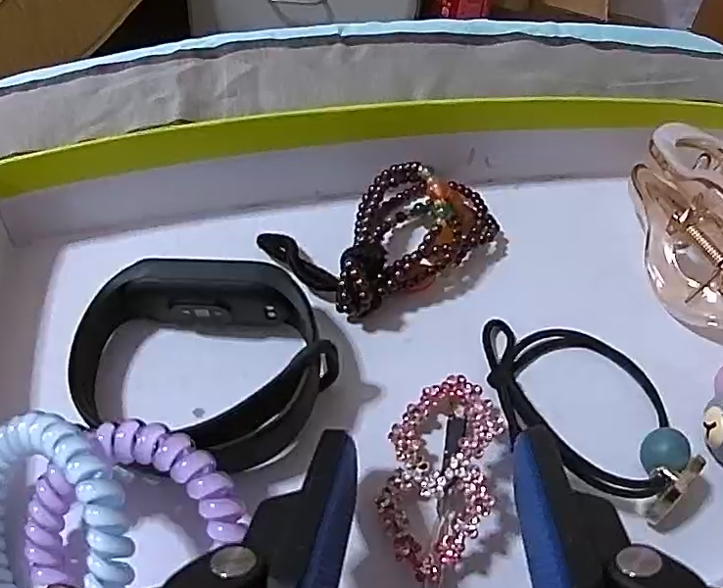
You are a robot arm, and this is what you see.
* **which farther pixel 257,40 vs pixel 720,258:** pixel 257,40
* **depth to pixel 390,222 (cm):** 16.3
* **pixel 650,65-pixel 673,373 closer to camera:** pixel 673,373
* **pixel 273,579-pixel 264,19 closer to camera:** pixel 273,579
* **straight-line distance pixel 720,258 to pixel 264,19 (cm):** 90.4
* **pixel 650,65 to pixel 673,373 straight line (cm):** 18.3
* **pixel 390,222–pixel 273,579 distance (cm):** 10.7
